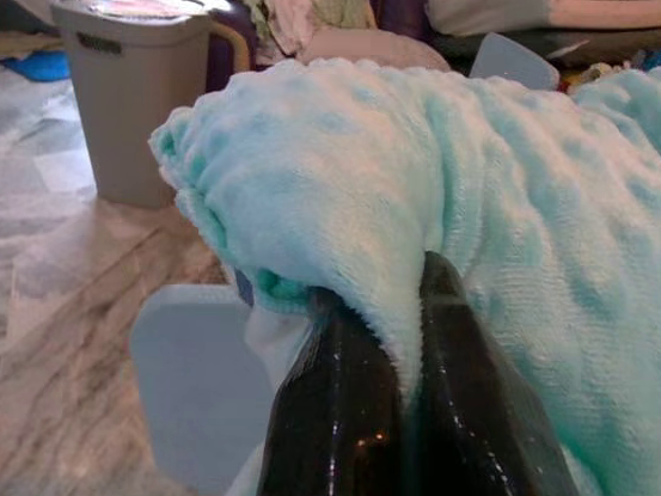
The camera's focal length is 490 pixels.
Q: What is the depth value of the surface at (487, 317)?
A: around 96 mm
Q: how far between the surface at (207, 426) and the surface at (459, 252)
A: around 333 mm
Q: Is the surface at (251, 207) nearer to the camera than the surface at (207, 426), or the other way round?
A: the surface at (251, 207)
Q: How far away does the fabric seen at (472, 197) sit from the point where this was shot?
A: around 109 mm
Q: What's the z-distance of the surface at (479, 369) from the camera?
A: around 61 mm
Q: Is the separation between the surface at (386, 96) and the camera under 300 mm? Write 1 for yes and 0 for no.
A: 1
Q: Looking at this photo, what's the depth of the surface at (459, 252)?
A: around 104 mm
